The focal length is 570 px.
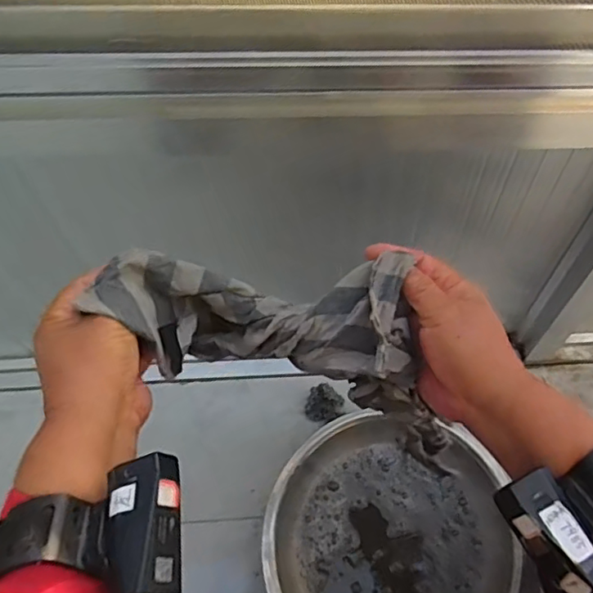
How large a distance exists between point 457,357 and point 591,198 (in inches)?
15.42

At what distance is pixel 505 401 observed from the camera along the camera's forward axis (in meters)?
0.34

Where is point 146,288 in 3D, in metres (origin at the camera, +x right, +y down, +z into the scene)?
(-0.101, -0.006, 0.404)

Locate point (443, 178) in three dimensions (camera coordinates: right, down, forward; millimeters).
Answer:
(161, -129, 601)

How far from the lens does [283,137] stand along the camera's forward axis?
0.59 m

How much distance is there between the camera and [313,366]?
15.49 inches

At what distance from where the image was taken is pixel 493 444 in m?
0.36

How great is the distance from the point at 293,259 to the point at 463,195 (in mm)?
221

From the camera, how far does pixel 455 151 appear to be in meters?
0.56

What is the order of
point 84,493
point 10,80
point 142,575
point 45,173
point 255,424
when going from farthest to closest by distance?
point 255,424, point 45,173, point 10,80, point 84,493, point 142,575

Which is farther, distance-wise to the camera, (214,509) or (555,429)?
(214,509)

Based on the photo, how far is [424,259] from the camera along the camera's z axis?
405mm

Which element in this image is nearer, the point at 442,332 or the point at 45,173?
the point at 442,332

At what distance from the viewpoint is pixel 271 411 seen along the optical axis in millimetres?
914

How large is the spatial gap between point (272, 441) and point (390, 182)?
1.551 feet

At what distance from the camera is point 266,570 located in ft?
2.43

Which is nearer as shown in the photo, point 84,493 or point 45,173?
point 84,493

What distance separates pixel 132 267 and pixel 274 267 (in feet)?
1.12

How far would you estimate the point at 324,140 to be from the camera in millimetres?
581

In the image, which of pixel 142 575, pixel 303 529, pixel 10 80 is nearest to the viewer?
pixel 142 575

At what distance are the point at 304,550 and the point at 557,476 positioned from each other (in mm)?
544

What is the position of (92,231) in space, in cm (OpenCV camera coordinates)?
(-23.4, -7.7, 68.6)

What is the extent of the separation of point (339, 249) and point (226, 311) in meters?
0.30
